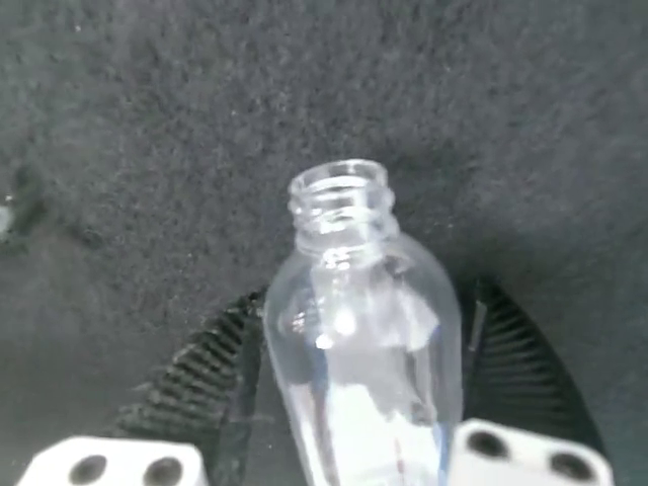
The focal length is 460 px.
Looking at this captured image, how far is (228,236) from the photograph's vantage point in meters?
0.121

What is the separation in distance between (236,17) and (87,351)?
0.376 feet

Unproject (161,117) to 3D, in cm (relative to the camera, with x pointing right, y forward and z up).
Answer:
(-3.7, 10.8, 2.8)

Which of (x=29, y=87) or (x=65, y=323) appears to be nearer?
(x=29, y=87)

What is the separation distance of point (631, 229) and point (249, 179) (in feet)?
0.290

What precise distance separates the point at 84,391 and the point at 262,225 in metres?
0.097

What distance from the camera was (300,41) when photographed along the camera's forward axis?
0.096 m

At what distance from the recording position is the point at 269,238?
0.392ft

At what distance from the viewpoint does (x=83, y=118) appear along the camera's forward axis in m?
0.112

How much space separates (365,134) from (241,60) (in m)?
0.031

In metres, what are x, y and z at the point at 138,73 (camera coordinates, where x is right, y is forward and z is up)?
(-0.041, 0.104, 0.037)

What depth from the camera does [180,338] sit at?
141mm

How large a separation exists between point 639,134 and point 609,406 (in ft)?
0.257

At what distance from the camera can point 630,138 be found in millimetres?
94

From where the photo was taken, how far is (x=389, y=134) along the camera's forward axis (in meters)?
0.102

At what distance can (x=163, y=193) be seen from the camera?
0.387ft

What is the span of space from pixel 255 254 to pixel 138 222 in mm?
33

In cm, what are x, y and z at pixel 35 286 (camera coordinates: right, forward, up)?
(-8.5, 14.0, -1.5)

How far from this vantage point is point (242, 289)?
0.129 meters

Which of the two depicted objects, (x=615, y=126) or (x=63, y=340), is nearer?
(x=615, y=126)
